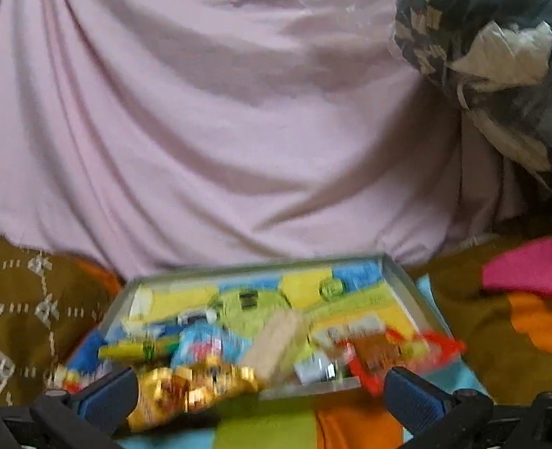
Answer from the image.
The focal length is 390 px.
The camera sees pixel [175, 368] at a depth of 0.288 metres.
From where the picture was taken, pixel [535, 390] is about 0.211 metres away.
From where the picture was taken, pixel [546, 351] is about 0.242 metres away.
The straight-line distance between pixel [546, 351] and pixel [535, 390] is 0.048 metres.
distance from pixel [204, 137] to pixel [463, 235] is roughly 0.393 metres
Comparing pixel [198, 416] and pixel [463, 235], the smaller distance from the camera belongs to pixel [198, 416].
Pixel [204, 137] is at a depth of 0.539 metres.
